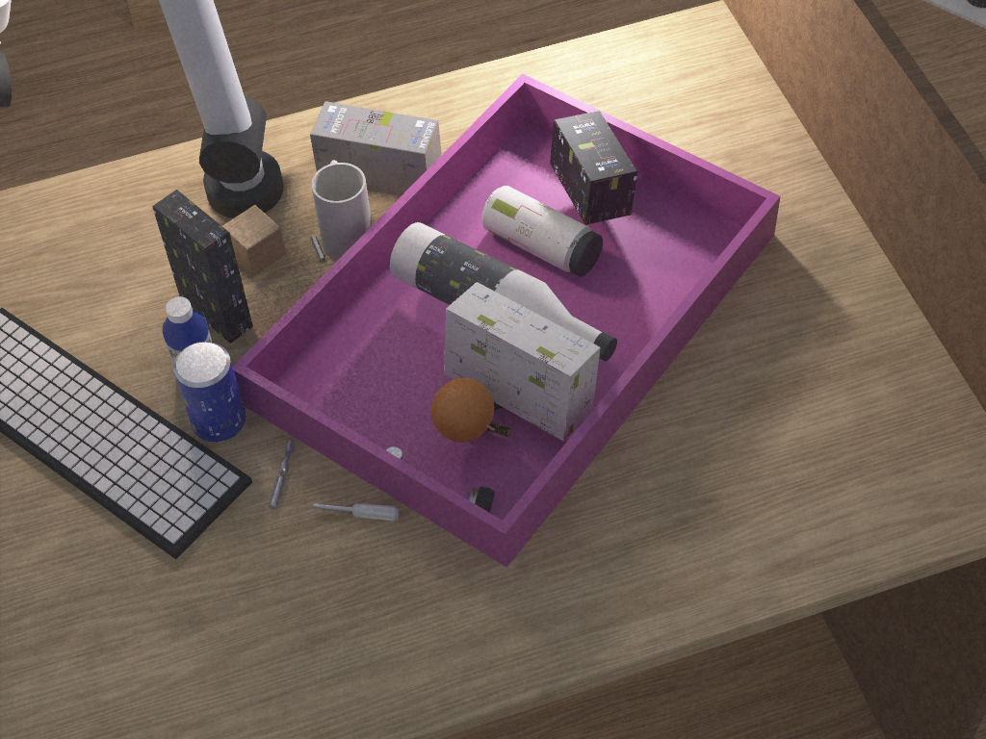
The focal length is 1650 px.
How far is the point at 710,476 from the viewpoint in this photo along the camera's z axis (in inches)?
76.17

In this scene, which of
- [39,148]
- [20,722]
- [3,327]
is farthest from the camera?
[39,148]

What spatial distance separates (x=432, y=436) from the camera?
6.493 ft

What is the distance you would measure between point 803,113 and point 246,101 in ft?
2.466

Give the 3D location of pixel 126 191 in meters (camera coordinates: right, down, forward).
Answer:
(-0.497, -0.242, 2.237)

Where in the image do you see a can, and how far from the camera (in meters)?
[210,391], 1.901 meters

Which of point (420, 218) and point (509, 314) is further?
point (420, 218)

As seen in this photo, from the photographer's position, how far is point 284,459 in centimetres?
195.8

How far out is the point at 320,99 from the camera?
3.566m

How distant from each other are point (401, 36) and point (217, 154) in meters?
1.641

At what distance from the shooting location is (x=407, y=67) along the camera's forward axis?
3.614 meters

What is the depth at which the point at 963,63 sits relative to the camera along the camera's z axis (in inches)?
140.08

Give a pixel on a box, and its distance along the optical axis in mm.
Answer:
(376, 144), 2144 mm

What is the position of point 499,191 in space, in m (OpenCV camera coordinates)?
(0.008, -0.228, 2.122)

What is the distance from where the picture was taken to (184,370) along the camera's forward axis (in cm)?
190.2

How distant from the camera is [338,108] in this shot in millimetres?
2186

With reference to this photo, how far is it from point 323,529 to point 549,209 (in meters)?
0.513

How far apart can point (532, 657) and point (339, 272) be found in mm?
549

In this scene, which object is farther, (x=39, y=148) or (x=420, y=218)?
(x=39, y=148)
